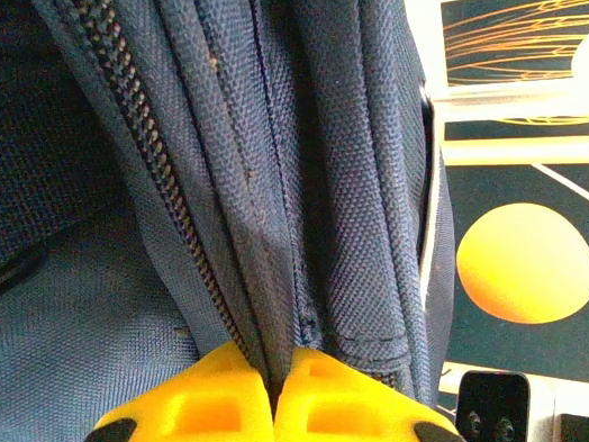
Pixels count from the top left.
depth at the dark zip at 125,127 (cm) ... 6.8
the student bag at 340,162 camera range (cm) ... 8.6
depth excess of the spot at 310,306 over the spot at 232,214 (cm) ... 2.6
depth to the spot at 109,340 (cm) ... 11.4
distance from the spot at 76,351 to the student bag at 340,162 (cm) ... 8.1
the spot at 279,341 camera depth (cm) ... 8.0
depth to the spot at 76,351 (cm) ... 11.0
